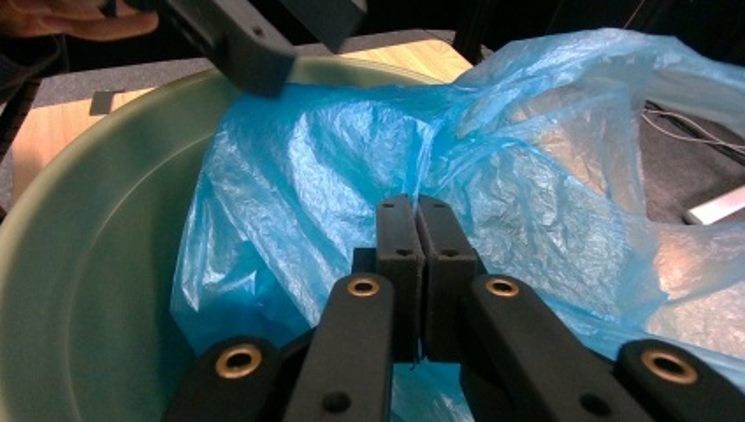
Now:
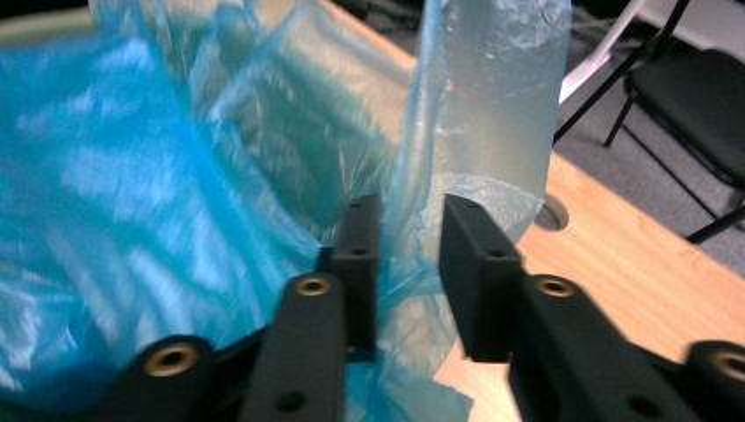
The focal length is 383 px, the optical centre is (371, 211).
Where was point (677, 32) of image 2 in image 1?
out of view
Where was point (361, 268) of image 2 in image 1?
on the gripper
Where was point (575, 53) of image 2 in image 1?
[731, 176]
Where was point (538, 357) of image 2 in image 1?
on the gripper
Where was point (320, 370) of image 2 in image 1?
on the gripper
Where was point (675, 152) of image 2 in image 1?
out of view
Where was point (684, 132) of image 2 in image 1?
out of view
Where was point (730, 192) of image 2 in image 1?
out of view
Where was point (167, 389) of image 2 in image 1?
on the gripper
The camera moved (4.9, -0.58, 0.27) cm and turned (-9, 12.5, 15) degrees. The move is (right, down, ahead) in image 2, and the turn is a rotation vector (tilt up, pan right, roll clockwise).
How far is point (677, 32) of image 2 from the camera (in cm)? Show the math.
In image 1: out of view, so can't triangulate
Depth ≈ 138.5 cm
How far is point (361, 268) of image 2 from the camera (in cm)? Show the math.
In image 1: it moves with the camera, so can't triangulate
Depth ≈ 7.7 cm
